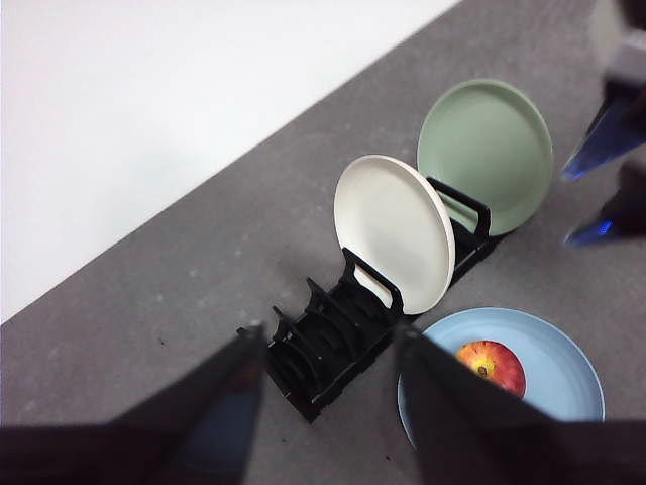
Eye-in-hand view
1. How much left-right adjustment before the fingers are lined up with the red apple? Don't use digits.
Sixteen centimetres right.
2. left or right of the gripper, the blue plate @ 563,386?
Right.
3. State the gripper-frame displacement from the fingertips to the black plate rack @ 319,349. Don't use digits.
One centimetre left / twenty-five centimetres down / thirty-seven centimetres forward.
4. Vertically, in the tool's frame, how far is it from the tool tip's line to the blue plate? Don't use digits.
Twenty-three centimetres down.
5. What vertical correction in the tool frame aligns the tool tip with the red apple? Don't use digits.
Nineteen centimetres down.
